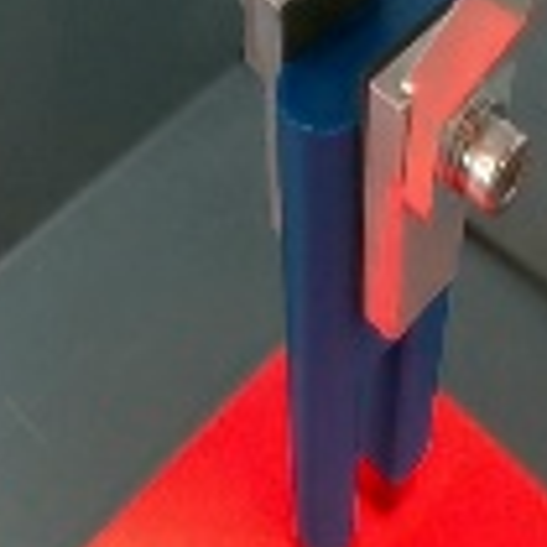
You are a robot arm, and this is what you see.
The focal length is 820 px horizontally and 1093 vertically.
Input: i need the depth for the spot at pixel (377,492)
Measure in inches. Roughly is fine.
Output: around 9 in
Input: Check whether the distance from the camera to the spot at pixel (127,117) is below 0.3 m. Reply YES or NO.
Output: NO
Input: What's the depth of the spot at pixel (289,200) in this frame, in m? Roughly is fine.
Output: around 0.14 m
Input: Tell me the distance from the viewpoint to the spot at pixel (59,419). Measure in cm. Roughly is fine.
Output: around 31 cm
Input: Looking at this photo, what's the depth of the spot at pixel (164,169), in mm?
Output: around 382 mm
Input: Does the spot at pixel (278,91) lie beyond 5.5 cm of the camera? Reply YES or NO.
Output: YES
